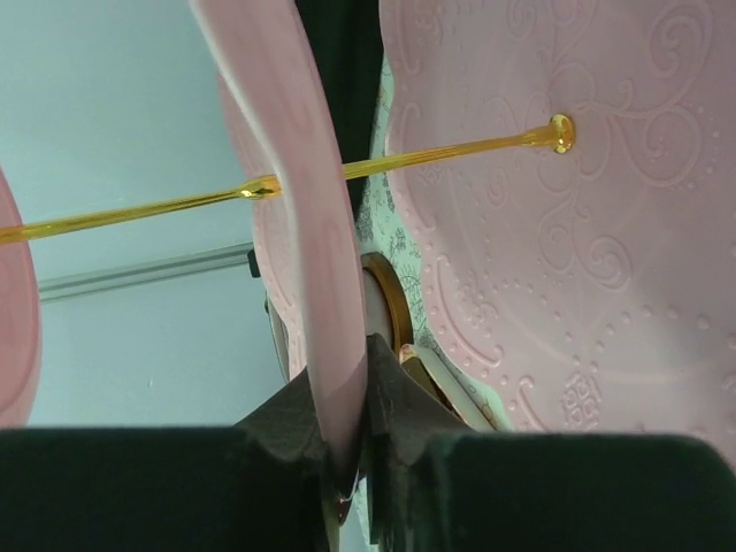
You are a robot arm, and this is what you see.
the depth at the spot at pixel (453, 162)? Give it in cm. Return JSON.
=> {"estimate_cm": 27.3}
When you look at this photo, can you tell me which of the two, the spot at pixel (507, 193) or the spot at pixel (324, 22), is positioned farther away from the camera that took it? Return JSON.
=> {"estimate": "spot at pixel (324, 22)"}
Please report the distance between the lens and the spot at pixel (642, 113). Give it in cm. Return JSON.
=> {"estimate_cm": 15.6}
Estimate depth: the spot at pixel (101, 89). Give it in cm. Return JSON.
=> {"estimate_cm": 49.7}
